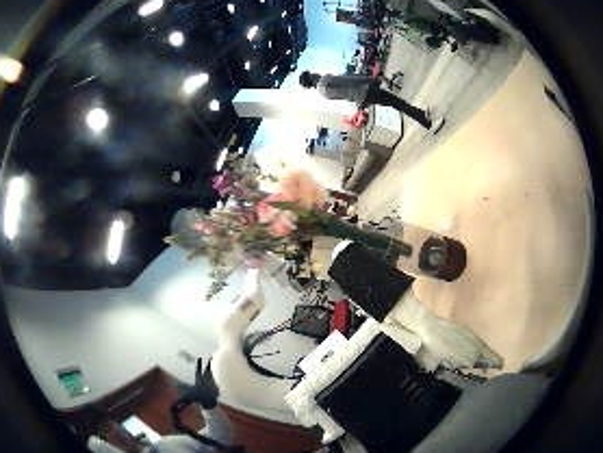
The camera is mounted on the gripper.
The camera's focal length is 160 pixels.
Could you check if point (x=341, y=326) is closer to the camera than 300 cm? yes
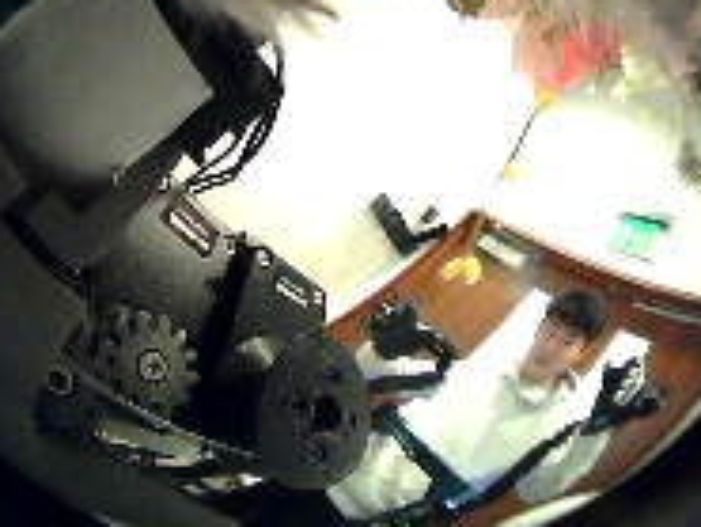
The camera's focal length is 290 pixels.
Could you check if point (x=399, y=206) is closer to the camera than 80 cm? no
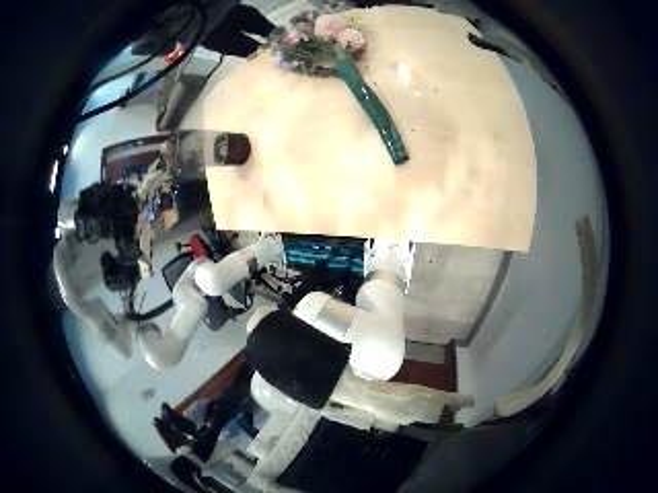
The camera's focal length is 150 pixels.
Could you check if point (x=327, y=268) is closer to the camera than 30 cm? no
